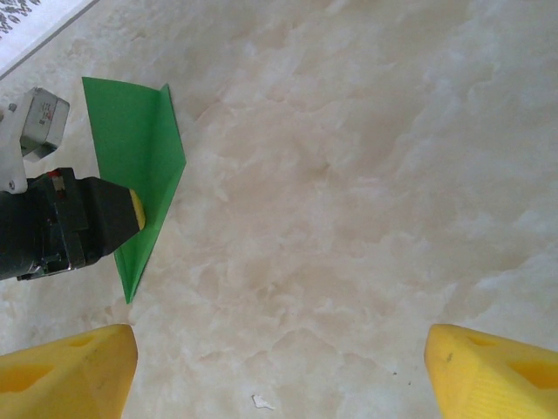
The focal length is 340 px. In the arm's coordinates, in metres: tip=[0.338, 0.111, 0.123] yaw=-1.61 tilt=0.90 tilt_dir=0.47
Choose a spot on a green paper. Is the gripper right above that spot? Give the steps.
Green paper: pixel (136, 135)
Spot straight below the gripper: (390, 331)
Error right in the image: about -0.214 m
Error up in the image: about 0.174 m
Image right, in the arm's axes = (cos(yaw), sin(yaw)) = (cos(-1.61), sin(-1.61)) = (-0.039, -0.999)
Image up, in the arm's axes = (-sin(yaw), cos(yaw)) = (0.999, -0.039)
Move = error right * image right + error up * image up = -0.214 * (-0.039, -0.999) + 0.174 * (0.999, -0.039) = (0.182, 0.207) m
Goal = tip + move = (0.338, 0.111) + (0.182, 0.207) = (0.520, 0.318) m
Length of the move = sqrt(0.182^2 + 0.207^2) = 0.276 m
Lined up (within 0.02 m)? 0.276 >= 0.02, so no
